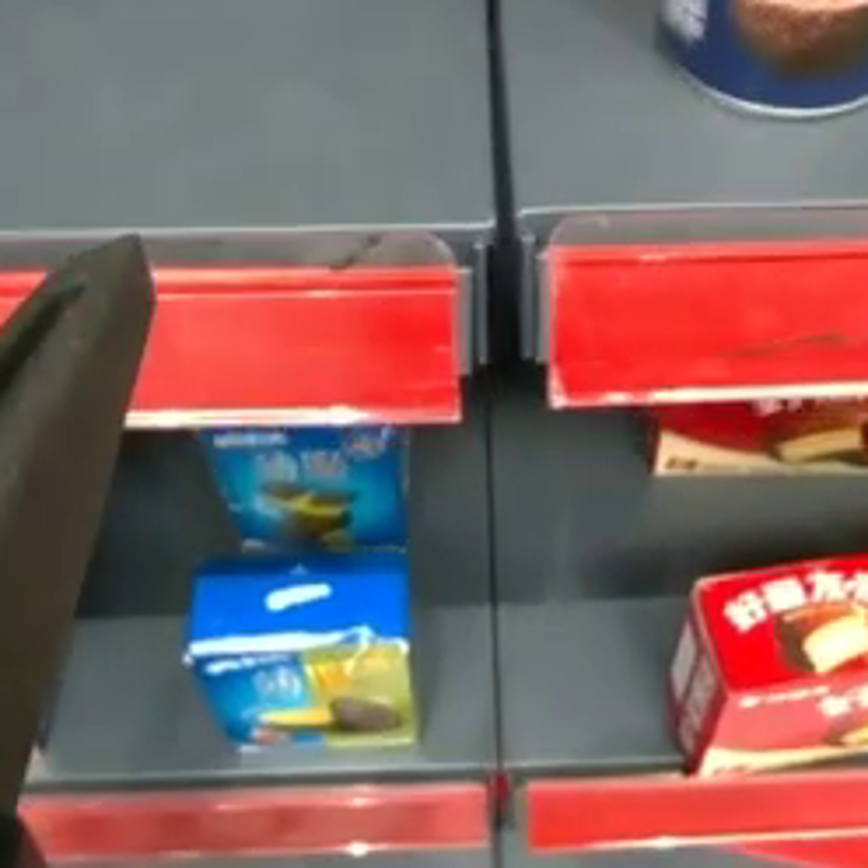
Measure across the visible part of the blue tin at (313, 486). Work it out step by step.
Physical size ≈ 10.0 cm
Endpoints: (218, 486), (404, 486)
Size in the image = 404 - 218 = 186 px
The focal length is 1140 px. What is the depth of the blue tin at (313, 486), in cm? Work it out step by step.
Distance = focal length · physical size / size in the image = 1140 · 10.0 / 186 = 61.3 cm
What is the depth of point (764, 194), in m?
0.282
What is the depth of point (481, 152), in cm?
29.3
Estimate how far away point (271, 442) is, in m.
0.579
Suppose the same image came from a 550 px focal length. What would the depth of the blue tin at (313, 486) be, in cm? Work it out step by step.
Distance = focal length · physical size / size in the image = 550 · 10.0 / 186 = 29.6 cm
